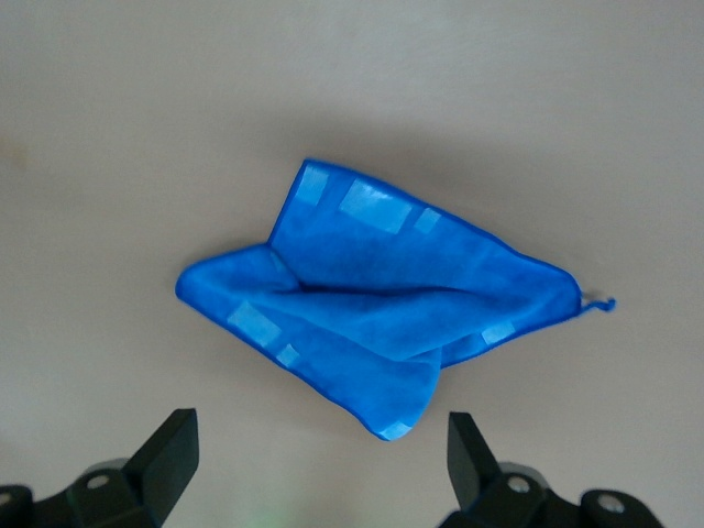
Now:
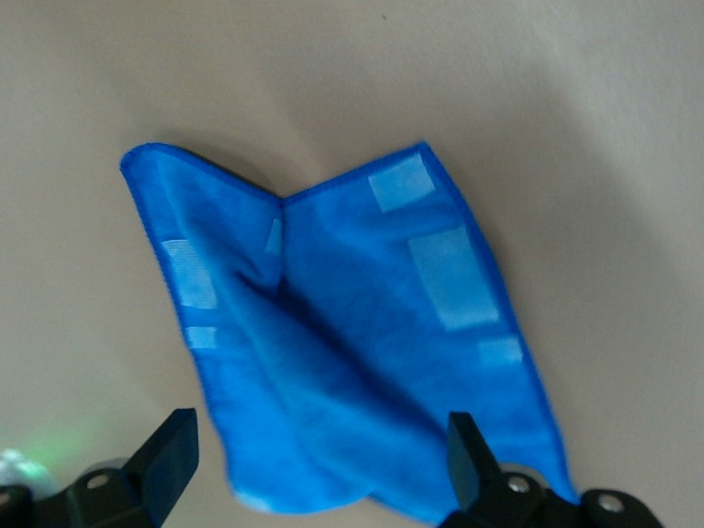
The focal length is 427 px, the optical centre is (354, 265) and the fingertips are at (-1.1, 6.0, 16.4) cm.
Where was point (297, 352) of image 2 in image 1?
[332, 306]
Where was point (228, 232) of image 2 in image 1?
[254, 278]
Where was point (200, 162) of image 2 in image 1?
[214, 259]
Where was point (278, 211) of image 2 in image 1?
[269, 249]
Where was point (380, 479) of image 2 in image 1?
[433, 338]
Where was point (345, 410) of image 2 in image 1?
[381, 315]
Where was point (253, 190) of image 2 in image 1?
[249, 249]
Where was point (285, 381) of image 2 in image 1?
[339, 325]
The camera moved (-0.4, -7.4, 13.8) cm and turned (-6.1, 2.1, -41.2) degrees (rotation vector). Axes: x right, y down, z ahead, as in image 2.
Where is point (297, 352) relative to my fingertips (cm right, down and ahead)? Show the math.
Same point in image 1: (332, 306)
Lens distortion: small
Corrected for the turn = (332, 306) rotated by (6.1, -2.1, 41.2) degrees = (312, 234)
Shift in y = 234 − 352 = -118 px
Pixels from centre = 234 − 265 = -31 px
Depth = (focal length × move down − pixels from centre × move ahead) / shift = (427 × (-7.4) − (-31) × 13.8) / (-118) = (-3159.8 − (-427.8)) / (-118) = -2732 / (-118) = 23.2 cm
Right of the camera = (x − centre x) × depth / focal length = (297 − 354) × 23.2 / 427 = -3.1 cm
Down from the camera = (y − centre y) × depth / focal length = (352 − 265) × 23.2 / 427 = 4.7 cm
Offset = (right, down, depth) − fingertips = (-3.1, 4.7, 23.2) − (-1.1, 6.0, 16.4) = (-2.0, -1.3, 6.8) cm
Between the fingers? no
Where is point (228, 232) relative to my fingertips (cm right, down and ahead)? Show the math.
Same point in image 1: (254, 278)
Lens distortion: small
Corrected for the turn = (254, 278) rotated by (6.1, -2.1, 41.2) degrees = (270, 160)
Shift in y = 160 − 232 = -72 px
Pixels from centre = 160 − 265 = -105 px
Depth = (focal length × move down − pixels from centre × move ahead) / shift = (427 × (-7.4) − (-105) × 13.8) / (-72) = (-3159.8 − (-1449)) / (-72) = -1710.8 / (-72) = 23.8 cm
Right of the camera = (x − centre x) × depth / focal length = (228 − 354) × 23.8 / 427 = -7.0 cm
Down from the camera = (y − centre y) × depth / focal length = (232 − 265) × 23.8 / 427 = -1.8 cm
Offset = (right, down, depth) − fingertips = (-7.0, -1.8, 23.8) − (-1.1, 6.0, 16.4) = (-5.9, -7.8, 7.4) cm
Between the fingers? no
